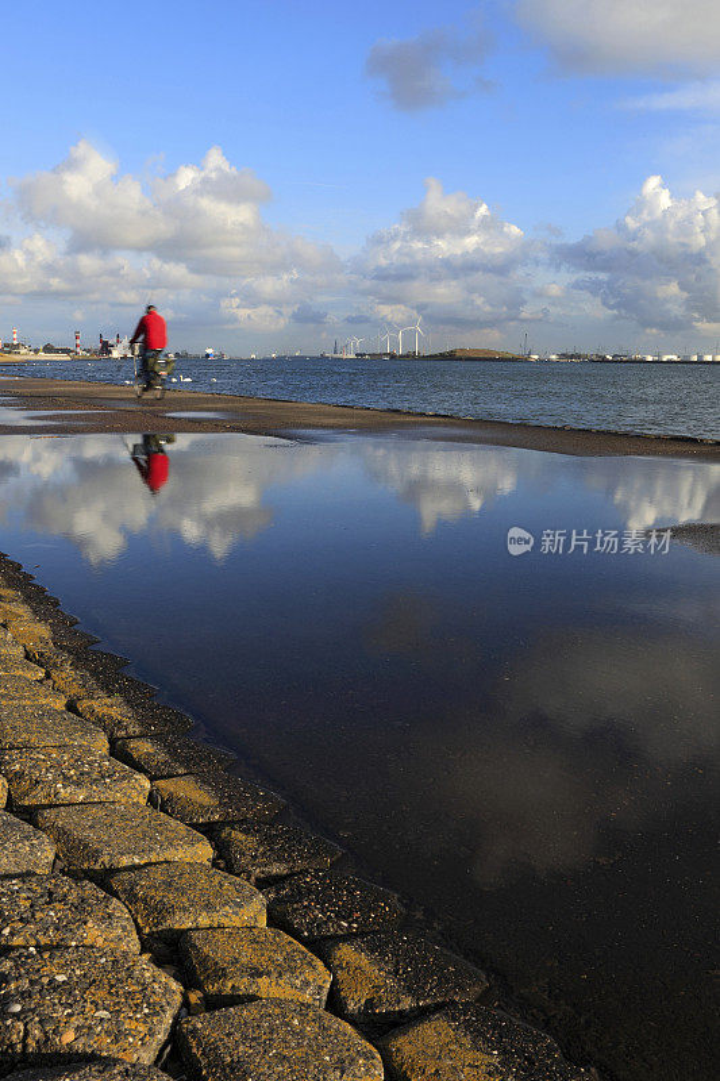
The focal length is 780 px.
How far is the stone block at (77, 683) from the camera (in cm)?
489.8
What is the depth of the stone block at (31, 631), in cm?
573.0
